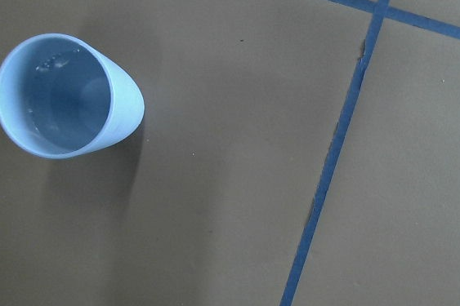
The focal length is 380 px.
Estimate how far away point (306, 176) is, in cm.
34.3
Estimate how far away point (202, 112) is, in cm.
34.1
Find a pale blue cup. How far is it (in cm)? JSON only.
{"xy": [67, 103], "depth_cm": 31.4}
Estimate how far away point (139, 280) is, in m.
0.35
